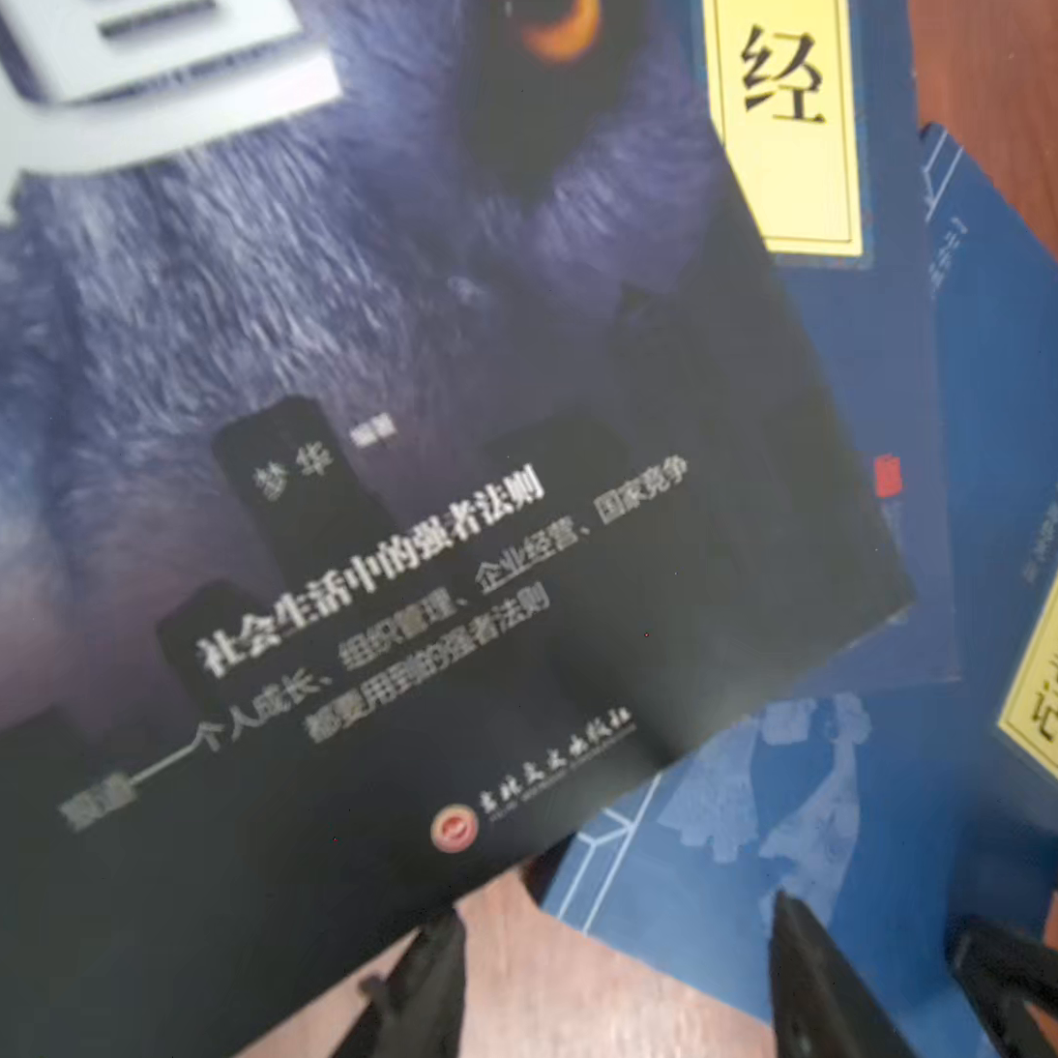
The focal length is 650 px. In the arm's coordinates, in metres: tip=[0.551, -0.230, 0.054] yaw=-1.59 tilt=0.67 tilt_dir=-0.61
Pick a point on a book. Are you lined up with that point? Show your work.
Book: at (292, 493)
Spot straight below the gripper: (562, 846)
Offset right in the image ≈ -0.046 m
Offset up in the image ≈ 0.058 m
Image right, in the arm's axes = (cos(yaw), sin(yaw)) = (cos(-1.59), sin(-1.59)) = (-0.019, -1.000)
Image up, in the arm's axes = (-sin(yaw), cos(yaw)) = (1.000, -0.019)
Move = offset right × image right + offset up × image up = -0.046 × (-0.019, -1.000) + 0.058 × (1.000, -0.019) = (0.059, 0.045) m
Target = tip + move = (0.551, -0.230) + (0.059, 0.045) = (0.610, -0.185) m
Length of the move = √(0.059² + 0.045²) = 0.074 m
Lined up (within 0.02 m)? 0.074 ≥ 0.02, so no
